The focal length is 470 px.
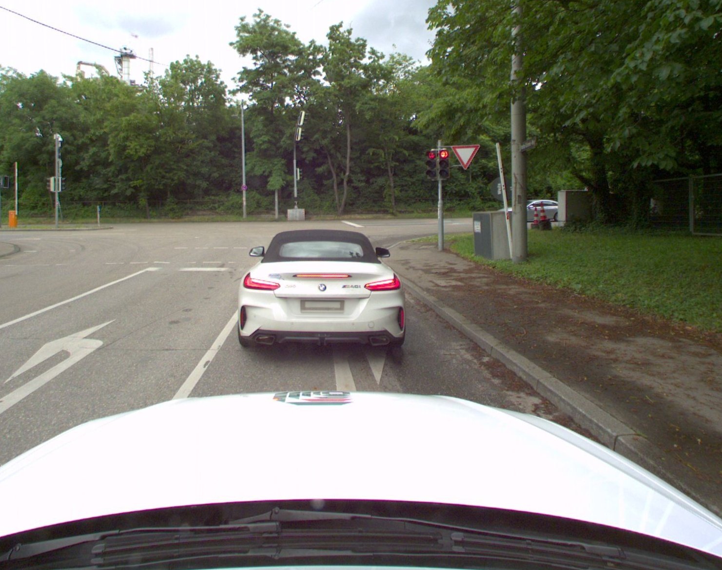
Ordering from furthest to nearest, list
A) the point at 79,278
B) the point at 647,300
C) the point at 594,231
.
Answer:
1. the point at 594,231
2. the point at 79,278
3. the point at 647,300

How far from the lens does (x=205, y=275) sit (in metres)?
10.8

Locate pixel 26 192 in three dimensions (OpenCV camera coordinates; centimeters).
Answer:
(-2955, -787, 3766)

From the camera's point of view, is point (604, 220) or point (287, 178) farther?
point (287, 178)

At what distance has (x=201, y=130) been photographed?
37.7m

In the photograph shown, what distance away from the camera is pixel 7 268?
38.5 feet

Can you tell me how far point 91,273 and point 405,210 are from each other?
107 ft

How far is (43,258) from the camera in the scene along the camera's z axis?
14.0 m

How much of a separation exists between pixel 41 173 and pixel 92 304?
37.7 m

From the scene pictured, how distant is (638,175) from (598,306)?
1101 centimetres

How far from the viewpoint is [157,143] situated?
118 feet

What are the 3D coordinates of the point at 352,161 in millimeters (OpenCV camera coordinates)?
(-905, -10628, 40480)

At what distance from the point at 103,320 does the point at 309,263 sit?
3.41 meters

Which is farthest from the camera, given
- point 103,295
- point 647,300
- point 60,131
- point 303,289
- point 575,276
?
point 60,131

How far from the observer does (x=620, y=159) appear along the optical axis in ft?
53.9

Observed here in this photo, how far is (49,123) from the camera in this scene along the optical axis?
35.4 m

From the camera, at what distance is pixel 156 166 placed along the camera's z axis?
121 ft

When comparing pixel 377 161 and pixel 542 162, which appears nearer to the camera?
pixel 542 162

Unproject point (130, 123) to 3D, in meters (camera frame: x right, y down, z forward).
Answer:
(-18.33, -12.44, 34.17)

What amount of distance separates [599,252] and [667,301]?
563cm

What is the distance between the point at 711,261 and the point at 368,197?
32.9 meters

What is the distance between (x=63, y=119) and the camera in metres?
34.5

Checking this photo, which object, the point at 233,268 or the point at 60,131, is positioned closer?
the point at 233,268
